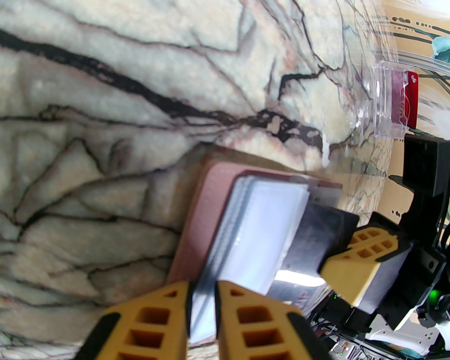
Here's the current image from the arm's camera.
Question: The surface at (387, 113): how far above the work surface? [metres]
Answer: 0.016 meters

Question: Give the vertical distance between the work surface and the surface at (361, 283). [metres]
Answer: 0.062 meters

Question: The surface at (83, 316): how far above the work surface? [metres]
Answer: 0.000 meters

